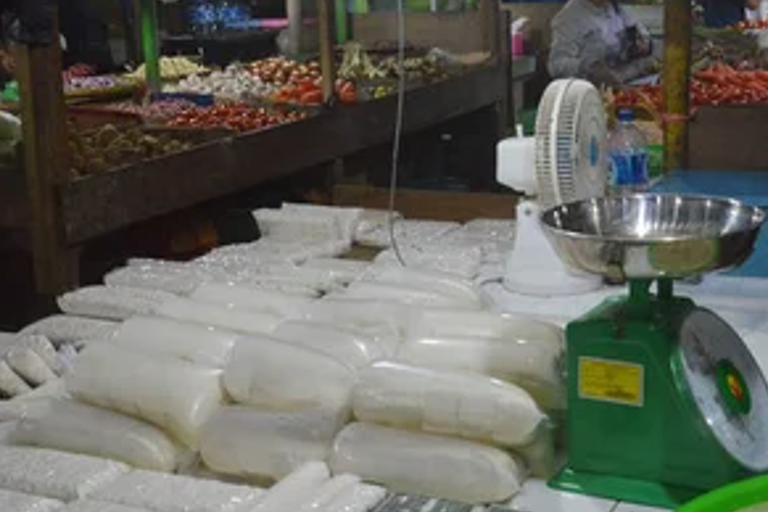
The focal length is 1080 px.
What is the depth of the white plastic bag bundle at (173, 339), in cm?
242.0
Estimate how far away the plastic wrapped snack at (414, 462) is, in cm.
209.0
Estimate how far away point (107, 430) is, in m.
2.275
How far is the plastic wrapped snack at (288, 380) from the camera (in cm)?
222.9
